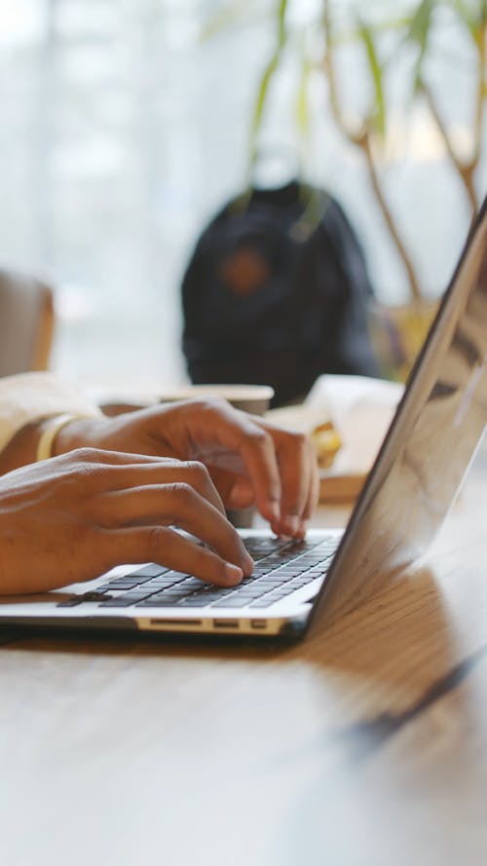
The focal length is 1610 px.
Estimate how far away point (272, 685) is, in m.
0.813
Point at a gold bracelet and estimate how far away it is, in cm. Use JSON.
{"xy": [53, 433], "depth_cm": 125.6}
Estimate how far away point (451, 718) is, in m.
0.770
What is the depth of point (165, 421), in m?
1.196
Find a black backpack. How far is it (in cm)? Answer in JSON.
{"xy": [278, 294], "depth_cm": 251.4}
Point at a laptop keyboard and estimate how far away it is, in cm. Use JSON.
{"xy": [251, 590], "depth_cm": 91.1}
